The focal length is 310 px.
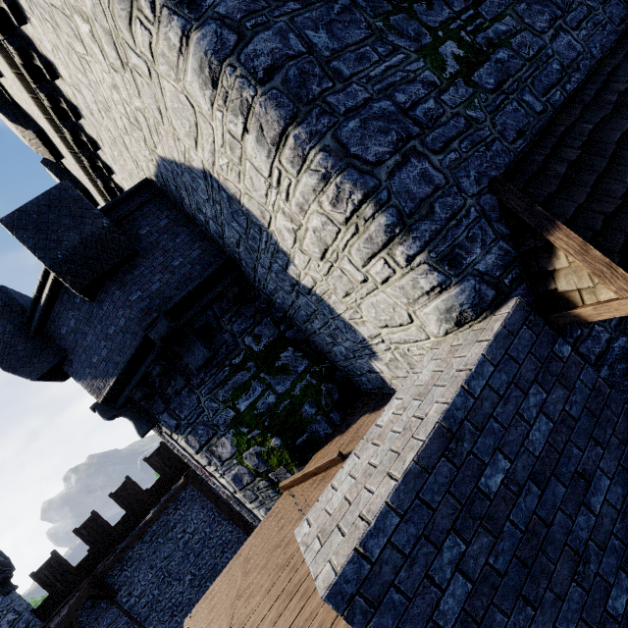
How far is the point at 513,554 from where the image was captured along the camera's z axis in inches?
97.9

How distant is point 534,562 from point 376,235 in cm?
313

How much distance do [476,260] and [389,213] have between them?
101 cm

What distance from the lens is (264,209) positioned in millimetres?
4340

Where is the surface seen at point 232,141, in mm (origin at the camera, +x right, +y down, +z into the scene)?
(-958, -2014, 3672)

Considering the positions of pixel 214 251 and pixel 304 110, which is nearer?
pixel 304 110

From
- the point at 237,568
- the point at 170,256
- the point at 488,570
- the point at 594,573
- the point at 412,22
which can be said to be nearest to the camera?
the point at 488,570

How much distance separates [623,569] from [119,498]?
18.4 m

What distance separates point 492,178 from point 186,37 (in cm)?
347

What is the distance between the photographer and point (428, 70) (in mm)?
3572

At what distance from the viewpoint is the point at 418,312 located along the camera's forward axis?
11.8 feet

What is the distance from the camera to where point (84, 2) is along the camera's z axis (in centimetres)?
366

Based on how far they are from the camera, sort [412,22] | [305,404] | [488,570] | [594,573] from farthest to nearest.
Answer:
[305,404] → [412,22] → [594,573] → [488,570]

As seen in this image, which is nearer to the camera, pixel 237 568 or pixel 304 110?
pixel 304 110

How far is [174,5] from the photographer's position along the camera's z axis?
309 cm

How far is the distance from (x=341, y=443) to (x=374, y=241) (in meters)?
4.50

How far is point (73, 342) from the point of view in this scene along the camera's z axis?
729 centimetres

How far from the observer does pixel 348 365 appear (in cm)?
695

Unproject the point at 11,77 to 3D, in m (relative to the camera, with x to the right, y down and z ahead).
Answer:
(-7.01, -5.49, 7.27)

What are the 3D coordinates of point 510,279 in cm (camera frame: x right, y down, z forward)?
(202, -36, 322)

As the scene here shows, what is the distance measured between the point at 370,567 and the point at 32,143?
14.1m

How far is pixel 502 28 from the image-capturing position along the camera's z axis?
407 centimetres

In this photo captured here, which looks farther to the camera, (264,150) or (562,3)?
(562,3)
